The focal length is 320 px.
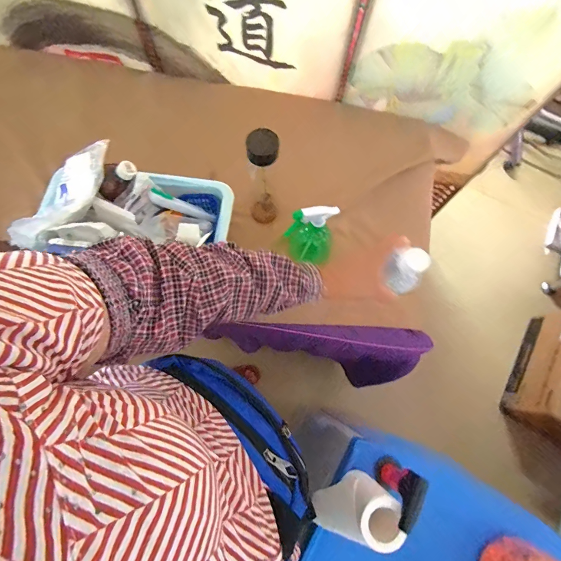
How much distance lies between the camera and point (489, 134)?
0.875 meters

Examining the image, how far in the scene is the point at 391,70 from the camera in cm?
75.2

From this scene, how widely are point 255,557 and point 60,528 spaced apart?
166 mm

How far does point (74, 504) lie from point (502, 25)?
95.0 centimetres

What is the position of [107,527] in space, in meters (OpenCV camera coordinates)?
(-0.077, 0.110, 0.142)

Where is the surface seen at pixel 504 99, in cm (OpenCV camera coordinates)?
(54.9, -44.4, 78.1)

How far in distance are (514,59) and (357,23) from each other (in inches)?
13.85

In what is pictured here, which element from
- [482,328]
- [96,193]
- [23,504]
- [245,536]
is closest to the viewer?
[23,504]

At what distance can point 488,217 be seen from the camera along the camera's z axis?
173.1 centimetres

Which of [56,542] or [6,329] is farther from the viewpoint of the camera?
[6,329]

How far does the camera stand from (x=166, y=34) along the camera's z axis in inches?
31.12

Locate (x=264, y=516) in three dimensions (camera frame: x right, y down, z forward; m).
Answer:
(-0.014, 0.199, 0.269)

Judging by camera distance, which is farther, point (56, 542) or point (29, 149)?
point (29, 149)

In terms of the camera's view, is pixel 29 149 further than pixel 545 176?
No

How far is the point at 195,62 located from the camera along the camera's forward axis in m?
0.839

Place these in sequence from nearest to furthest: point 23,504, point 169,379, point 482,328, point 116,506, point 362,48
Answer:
point 23,504
point 116,506
point 169,379
point 362,48
point 482,328

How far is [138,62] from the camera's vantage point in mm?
882

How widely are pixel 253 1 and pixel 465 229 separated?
1633mm

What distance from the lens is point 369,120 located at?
2.666 ft

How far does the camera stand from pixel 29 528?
122 millimetres

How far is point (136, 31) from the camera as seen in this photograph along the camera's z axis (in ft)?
2.618

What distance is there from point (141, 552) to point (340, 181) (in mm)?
754

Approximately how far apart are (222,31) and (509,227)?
1634mm
